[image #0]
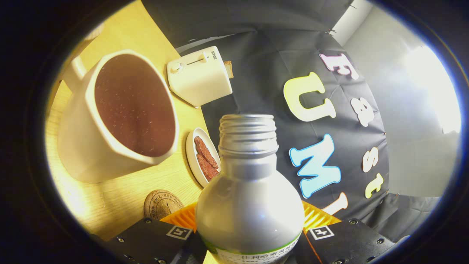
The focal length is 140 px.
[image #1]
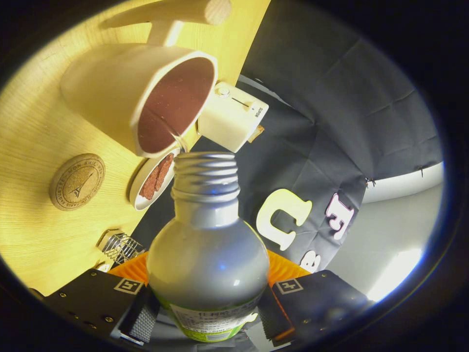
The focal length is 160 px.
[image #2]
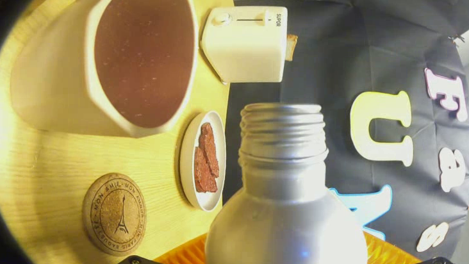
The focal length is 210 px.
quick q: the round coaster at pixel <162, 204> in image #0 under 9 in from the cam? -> Yes
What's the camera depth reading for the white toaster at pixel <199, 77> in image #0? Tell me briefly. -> 12.8 in, roughly.
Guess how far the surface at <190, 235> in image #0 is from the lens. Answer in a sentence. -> It's 2.5 in away.
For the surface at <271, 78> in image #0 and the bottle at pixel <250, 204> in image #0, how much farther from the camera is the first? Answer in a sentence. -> Depth difference is 26.2 in.
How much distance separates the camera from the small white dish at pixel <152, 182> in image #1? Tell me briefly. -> Somewhere near 14.0 in.
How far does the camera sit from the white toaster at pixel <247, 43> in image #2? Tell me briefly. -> Roughly 13.2 in.
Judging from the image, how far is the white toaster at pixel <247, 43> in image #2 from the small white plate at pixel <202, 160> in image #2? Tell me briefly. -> approx 9.6 in
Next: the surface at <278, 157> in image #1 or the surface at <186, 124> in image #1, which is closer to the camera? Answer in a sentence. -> It's the surface at <186, 124> in image #1.
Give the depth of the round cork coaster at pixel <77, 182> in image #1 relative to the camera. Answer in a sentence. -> The round cork coaster at pixel <77, 182> in image #1 sits about 4.6 in away.
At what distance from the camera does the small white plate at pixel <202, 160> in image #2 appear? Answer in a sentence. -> I'd say 14.5 in.
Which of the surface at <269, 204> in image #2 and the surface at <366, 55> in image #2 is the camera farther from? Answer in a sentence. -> That's the surface at <366, 55> in image #2.
